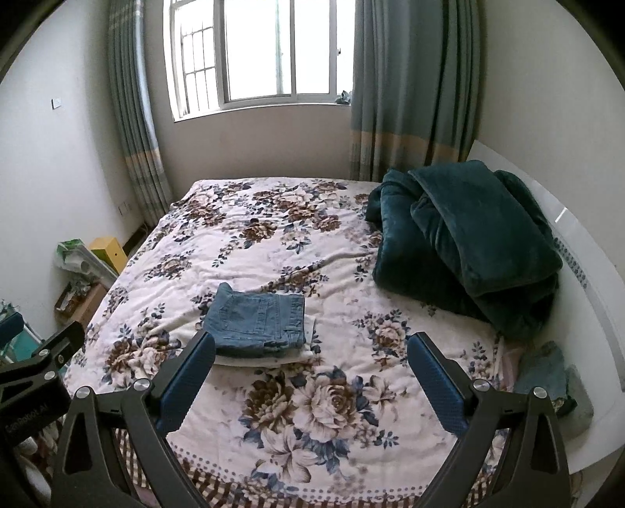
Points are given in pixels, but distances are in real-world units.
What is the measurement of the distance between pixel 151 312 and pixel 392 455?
0.90 m

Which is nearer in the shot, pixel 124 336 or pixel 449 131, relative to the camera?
pixel 124 336

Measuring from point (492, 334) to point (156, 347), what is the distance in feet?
3.85

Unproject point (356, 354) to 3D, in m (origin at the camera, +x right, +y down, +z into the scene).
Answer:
(0.134, 0.267, 0.670)

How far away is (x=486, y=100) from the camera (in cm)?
99.5

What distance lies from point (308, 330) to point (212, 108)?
1.88 m

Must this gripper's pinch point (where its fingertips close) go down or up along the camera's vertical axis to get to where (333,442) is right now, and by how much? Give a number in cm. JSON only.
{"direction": "down", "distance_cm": 40.4}

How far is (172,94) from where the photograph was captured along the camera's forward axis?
1.32 meters

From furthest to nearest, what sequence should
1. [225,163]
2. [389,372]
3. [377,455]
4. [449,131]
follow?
1. [225,163]
2. [449,131]
3. [389,372]
4. [377,455]

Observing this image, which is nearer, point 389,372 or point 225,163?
point 389,372

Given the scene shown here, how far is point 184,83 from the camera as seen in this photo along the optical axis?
54.12 inches

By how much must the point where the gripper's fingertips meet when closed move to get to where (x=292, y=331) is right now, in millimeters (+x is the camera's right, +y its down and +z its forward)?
(-51, 147, 512)

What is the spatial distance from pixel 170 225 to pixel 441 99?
184.0cm

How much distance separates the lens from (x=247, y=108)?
1.40 meters

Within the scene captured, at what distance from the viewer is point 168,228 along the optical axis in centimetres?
118.0

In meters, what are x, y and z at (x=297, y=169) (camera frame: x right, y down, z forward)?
(-0.103, -0.702, 1.694)

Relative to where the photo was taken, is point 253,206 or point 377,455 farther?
point 253,206

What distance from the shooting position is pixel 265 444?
1.534 ft

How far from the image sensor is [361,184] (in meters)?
1.45

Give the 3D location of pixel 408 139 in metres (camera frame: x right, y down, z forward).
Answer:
(0.661, -0.851, 1.395)

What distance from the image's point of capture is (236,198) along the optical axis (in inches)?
52.86

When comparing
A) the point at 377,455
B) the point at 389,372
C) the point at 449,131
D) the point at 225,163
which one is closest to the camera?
the point at 377,455

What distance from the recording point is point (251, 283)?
2.841 feet

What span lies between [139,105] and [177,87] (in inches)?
13.69

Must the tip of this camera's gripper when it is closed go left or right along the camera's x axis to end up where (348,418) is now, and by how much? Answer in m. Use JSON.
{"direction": "right", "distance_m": 0.095}

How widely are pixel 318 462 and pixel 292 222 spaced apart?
98.4cm

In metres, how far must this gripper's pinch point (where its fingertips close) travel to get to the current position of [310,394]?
0.55
